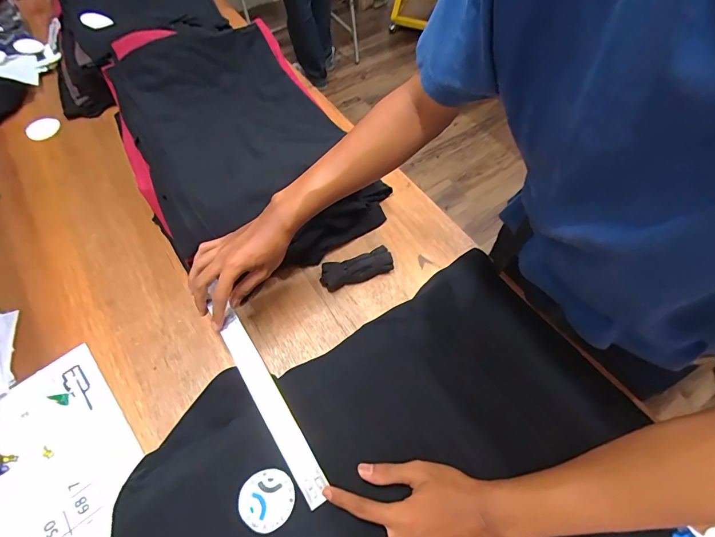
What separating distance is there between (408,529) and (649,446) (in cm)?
23.0

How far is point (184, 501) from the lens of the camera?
398mm

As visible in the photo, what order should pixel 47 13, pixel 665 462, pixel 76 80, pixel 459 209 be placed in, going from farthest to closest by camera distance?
1. pixel 459 209
2. pixel 47 13
3. pixel 76 80
4. pixel 665 462

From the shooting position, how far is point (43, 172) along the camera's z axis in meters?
0.730

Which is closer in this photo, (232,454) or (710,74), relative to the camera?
(710,74)

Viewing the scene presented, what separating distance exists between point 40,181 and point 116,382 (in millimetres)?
458

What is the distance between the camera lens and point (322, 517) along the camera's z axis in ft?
1.311

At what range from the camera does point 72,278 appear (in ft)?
2.077

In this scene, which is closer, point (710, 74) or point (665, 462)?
point (710, 74)

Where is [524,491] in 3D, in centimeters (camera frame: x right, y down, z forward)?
(15.9, 21.2, 35.3)

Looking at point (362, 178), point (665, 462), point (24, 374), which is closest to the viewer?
point (665, 462)

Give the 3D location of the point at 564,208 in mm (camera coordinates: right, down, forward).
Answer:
(213, -61, 381)

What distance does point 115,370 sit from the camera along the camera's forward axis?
565 millimetres

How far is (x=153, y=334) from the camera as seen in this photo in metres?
0.593

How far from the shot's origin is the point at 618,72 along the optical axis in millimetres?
260

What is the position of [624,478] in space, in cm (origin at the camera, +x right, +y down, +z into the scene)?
(22.9, 18.0, 31.8)

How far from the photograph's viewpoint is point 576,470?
0.344 metres

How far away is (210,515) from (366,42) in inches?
106.23

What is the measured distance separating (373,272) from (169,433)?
390 mm

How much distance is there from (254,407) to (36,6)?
1.235m

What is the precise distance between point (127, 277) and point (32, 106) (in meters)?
0.517

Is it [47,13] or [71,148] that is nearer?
[71,148]

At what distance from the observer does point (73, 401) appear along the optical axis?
1.748 feet
